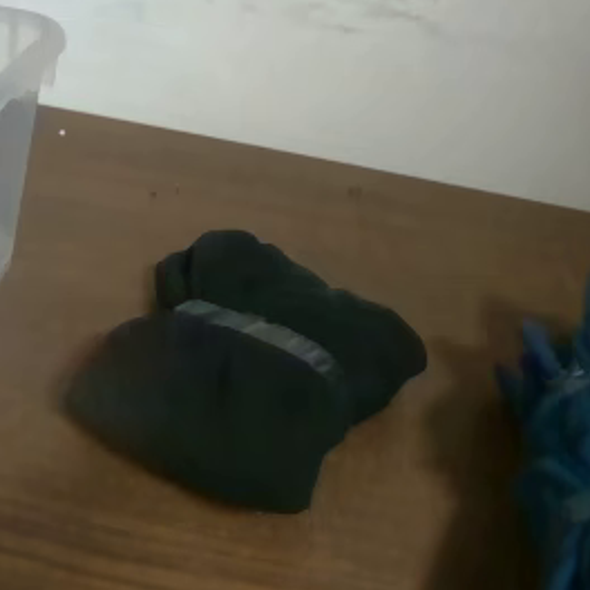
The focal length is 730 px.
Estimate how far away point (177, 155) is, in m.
0.593
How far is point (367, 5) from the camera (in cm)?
58.1
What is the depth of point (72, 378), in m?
0.347
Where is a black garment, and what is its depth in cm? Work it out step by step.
Position in the image: (233, 273)
Opposite edges: (183, 253), (402, 383)
Size in pixels = √((402 − 183)² + (383 − 253)²) = 255 px
Physical size ≈ 13.4 cm
Distance from the camera = focal length × physical size / size in pixels = 730 × 13.4 / 255 = 38.4 cm
